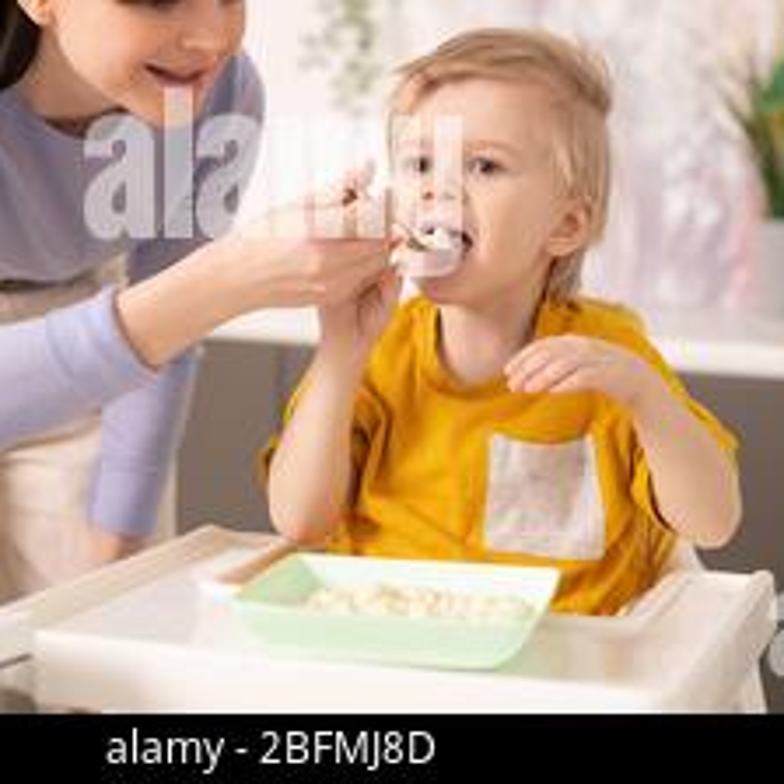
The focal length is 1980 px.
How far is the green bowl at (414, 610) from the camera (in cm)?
131.2
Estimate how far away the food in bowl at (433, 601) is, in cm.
140.9
